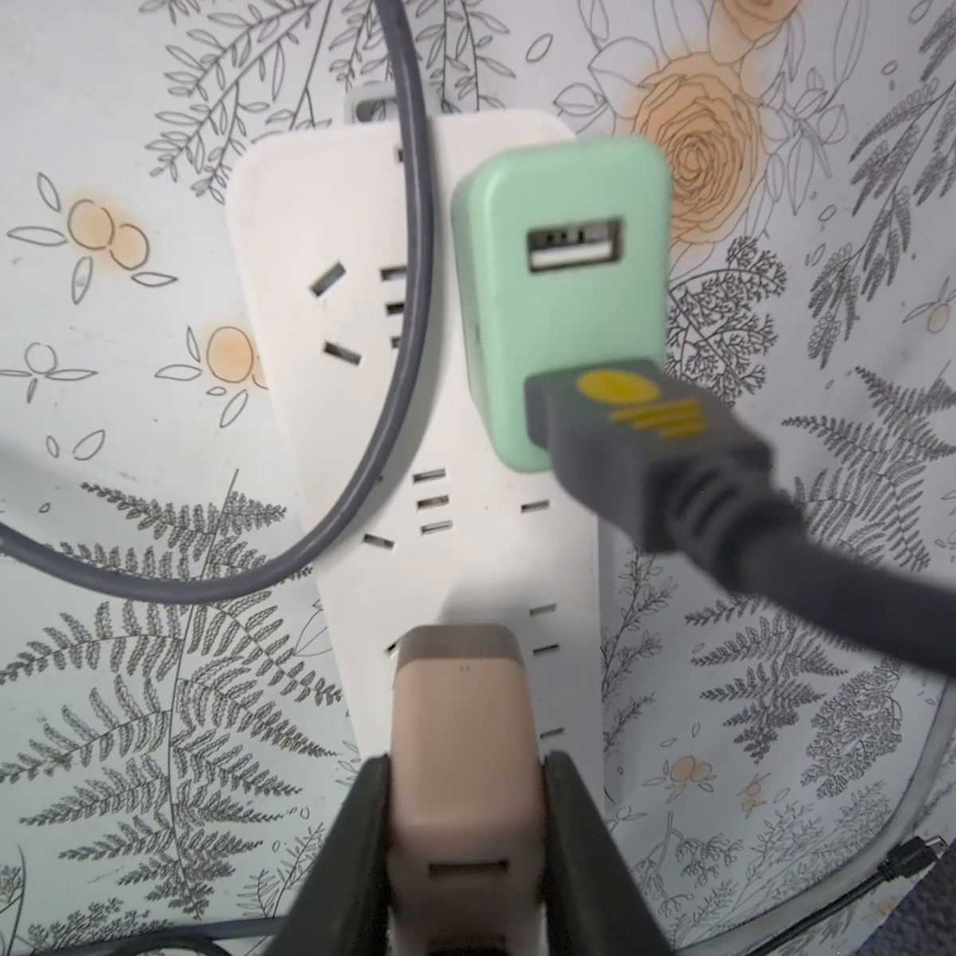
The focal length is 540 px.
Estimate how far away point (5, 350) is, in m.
0.127
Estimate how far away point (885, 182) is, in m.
0.158
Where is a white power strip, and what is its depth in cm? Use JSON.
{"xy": [465, 546], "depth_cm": 13.6}
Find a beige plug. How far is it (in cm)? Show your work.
Location: (465, 771)
Edges: (389, 790), (542, 790)
Apparent span = 542 - 389 = 153 px
Real span ≈ 2.2 cm
Distance = focal length * real span / apparent span = 540 * 2.2 / 153 = 7.8 cm
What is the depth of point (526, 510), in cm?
13.5
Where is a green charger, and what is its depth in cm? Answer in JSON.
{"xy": [561, 213], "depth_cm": 6.8}
